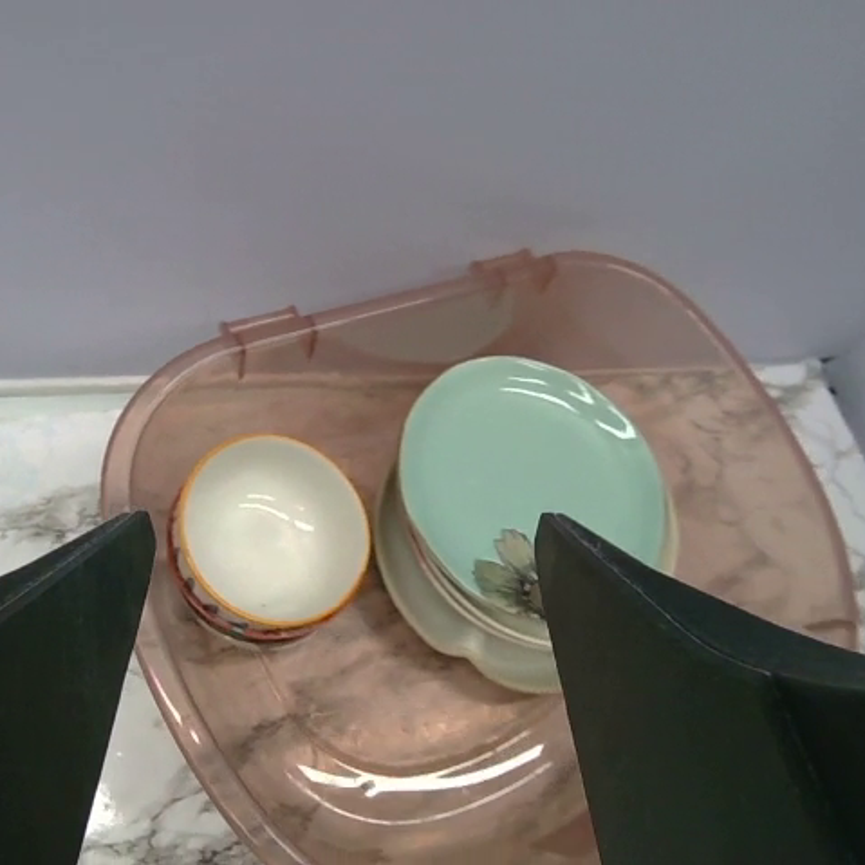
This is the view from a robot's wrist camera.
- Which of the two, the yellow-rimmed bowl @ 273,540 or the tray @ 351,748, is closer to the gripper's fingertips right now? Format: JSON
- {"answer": "yellow-rimmed bowl"}
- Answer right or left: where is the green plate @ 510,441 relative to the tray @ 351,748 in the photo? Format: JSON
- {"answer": "right"}
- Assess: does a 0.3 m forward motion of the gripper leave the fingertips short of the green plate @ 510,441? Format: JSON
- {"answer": false}
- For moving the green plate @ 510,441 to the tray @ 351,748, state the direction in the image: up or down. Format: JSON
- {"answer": "down"}
